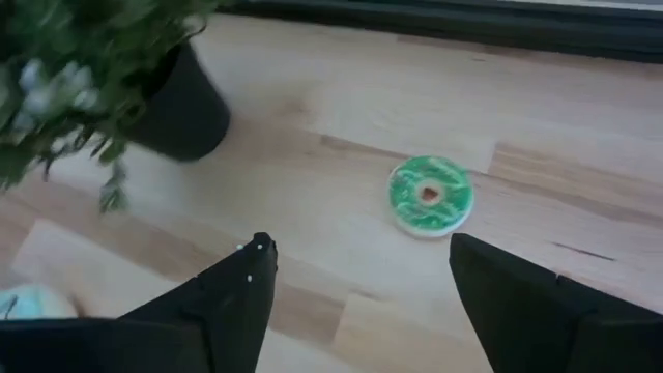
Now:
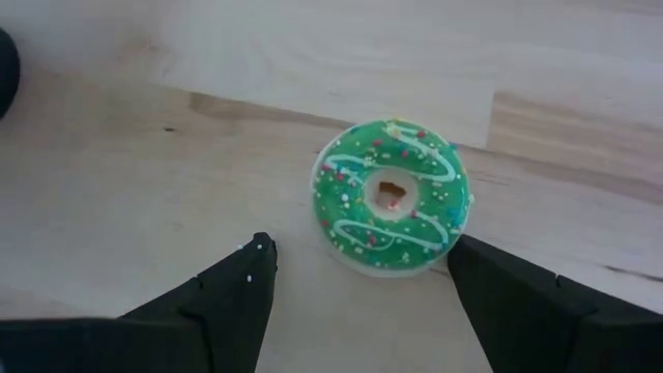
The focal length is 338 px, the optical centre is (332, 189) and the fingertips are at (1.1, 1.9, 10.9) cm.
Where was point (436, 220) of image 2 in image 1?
[452, 206]
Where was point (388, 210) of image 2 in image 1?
[428, 201]
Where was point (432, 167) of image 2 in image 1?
[452, 180]
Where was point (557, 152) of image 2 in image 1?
[530, 178]
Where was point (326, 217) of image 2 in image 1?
[395, 200]
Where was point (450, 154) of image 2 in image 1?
[462, 174]
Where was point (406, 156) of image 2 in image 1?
[439, 173]
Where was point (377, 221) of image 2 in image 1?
[421, 205]
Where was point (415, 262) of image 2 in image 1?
[439, 226]
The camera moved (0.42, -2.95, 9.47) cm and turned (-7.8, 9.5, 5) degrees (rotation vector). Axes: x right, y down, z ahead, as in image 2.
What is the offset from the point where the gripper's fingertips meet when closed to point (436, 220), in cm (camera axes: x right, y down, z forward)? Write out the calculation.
Match in image 1: (452, 206)
Lens distortion: small
Without the rotation = (452, 206) rotated by (7.8, -9.5, -5) degrees = (391, 152)
Disparity in y = 152 − 220 = -68 px
Pixels from centre = 152 − 189 = -37 px
Depth = (focal length × move down − pixels from centre × move ahead) / disparity = (338 × (-2.95) − (-37) × 9.47) / (-68) = (-997.1 − (-350.39)) / (-68) = -646.71 / (-68) = 9.5 cm
Right of the camera = (x − centre x) × depth / focal length = (436 − 332) × 9.5 / 338 = 2.9 cm
Down from the camera = (y − centre y) × depth / focal length = (220 − 189) × 9.5 / 338 = 0.9 cm
Offset = (right, down, depth) − fingertips = (2.9, 0.9, 9.5) − (1.1, 1.9, 10.9) = (1.8, -1.0, -1.4) cm
Between the fingers? maybe
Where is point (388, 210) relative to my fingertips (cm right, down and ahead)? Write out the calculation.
Match in image 1: (428, 201)
Lens distortion: small
Without the rotation = (428, 201) rotated by (7.8, -9.5, -5) degrees = (369, 149)
Disparity in y = 149 − 210 = -61 px
Pixels from centre = 149 − 189 = -40 px
Depth = (focal length × move down − pixels from centre × move ahead) / disparity = (338 × (-2.95) − (-40) × 9.47) / (-61) = (-997.1 − (-378.8)) / (-61) = -618.3 / (-61) = 10.1 cm
Right of the camera = (x − centre x) × depth / focal length = (388 − 332) × 10.1 / 338 = 1.7 cm
Down from the camera = (y − centre y) × depth / focal length = (210 − 189) × 10.1 / 338 = 0.6 cm
Offset = (right, down, depth) − fingertips = (1.7, 0.6, 10.1) − (1.1, 1.9, 10.9) = (0.6, -1.3, -0.8) cm
Between the fingers? maybe
